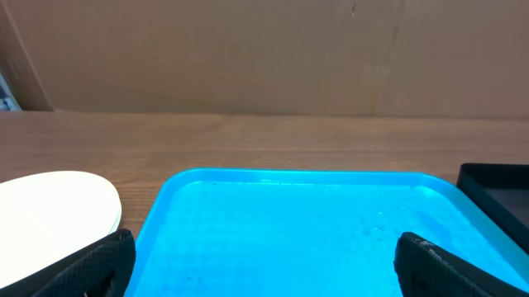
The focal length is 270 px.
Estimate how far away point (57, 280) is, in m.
0.06
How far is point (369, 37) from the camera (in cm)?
54.5
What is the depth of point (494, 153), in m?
0.50
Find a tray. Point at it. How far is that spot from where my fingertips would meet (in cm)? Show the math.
Where the fingertips would meet: at (263, 244), depth ≈ 9.5 cm
Tray: at (274, 233), depth ≈ 30.7 cm
Ahead = object depth - fingertip depth = 30.7 - 9.5 = 21.2 cm
Right of the fingertips ≈ 1.1 cm
Down from the fingertips ≈ 6.3 cm
Distance = √(ahead² + right² + down²) = √(21.2² + 1.1² + 6.3²) = 22.1 cm
